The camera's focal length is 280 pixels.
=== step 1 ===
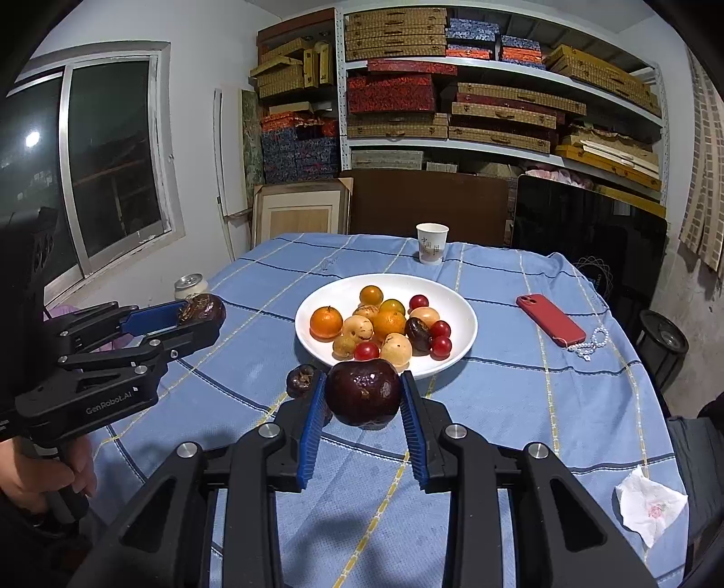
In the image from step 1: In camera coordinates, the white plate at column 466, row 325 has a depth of 15 in.
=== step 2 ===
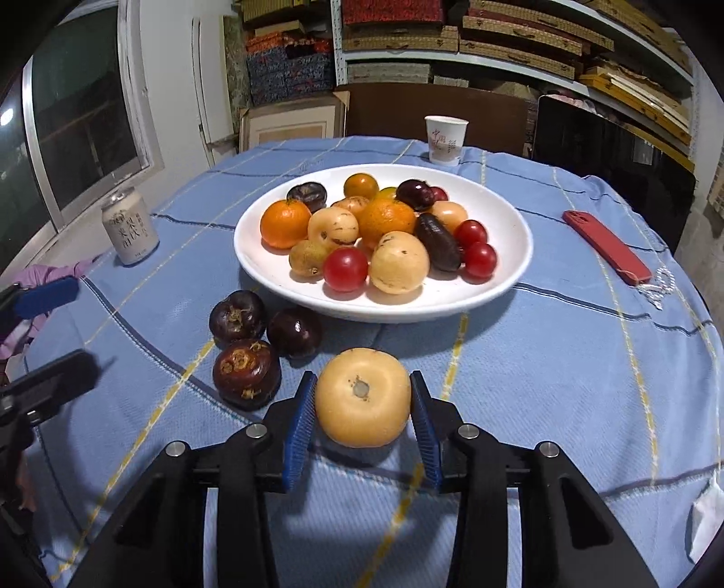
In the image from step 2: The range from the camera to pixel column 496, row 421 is 5 in.
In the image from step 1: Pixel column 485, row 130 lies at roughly 42 in from the camera.
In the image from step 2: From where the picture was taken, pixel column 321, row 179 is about 12 in away.
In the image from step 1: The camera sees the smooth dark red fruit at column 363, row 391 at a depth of 4 in.
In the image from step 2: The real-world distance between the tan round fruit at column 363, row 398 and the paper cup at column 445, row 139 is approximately 17 in.
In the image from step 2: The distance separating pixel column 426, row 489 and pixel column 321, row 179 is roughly 12 in.
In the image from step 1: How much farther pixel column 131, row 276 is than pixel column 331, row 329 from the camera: 24 in.
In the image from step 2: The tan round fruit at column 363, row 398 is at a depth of 4 in.
